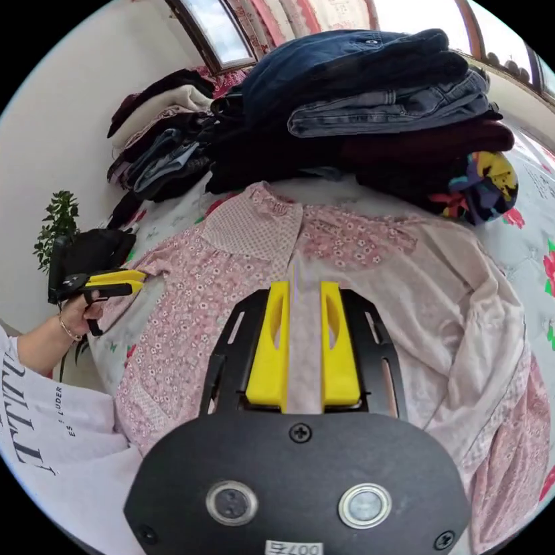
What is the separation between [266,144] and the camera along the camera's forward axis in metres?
0.322

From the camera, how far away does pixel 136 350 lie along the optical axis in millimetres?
308

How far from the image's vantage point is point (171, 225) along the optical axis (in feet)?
1.676

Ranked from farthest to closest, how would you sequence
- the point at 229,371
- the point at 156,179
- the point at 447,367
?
the point at 156,179 > the point at 447,367 > the point at 229,371

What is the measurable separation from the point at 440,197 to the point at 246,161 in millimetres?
384

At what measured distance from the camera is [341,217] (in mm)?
286

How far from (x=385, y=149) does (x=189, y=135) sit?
1.821 ft

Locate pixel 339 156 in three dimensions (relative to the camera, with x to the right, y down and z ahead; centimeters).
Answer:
(10.4, -21.5, 28.5)

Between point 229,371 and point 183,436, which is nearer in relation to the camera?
point 183,436

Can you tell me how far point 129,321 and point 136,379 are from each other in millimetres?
159

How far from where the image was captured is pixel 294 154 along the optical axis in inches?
12.80

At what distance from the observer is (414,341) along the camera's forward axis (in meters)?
0.151

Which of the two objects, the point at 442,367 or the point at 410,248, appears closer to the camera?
the point at 442,367

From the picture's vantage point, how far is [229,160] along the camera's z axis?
39.1 cm

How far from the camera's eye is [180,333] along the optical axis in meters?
0.271

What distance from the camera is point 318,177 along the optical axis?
1.204 feet

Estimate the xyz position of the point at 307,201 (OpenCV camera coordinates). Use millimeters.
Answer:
(55, -142, 336)

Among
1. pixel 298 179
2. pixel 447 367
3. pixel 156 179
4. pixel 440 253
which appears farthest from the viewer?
pixel 156 179

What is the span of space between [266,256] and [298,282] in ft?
0.228

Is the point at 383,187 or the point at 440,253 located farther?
the point at 383,187

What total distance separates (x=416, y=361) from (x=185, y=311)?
325mm

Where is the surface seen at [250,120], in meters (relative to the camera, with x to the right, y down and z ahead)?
(-0.054, -0.276, 0.266)

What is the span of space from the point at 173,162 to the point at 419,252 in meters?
0.669
